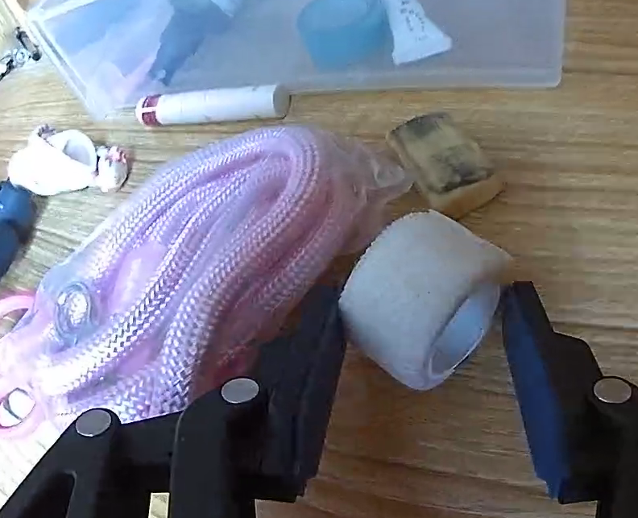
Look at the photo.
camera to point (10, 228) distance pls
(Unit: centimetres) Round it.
22 cm.
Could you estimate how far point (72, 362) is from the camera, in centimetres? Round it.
12 cm.
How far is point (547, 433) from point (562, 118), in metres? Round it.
0.12 m.
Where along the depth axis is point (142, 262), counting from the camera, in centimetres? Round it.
14 cm.
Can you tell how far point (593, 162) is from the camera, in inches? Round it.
6 in.
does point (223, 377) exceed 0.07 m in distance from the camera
Yes.
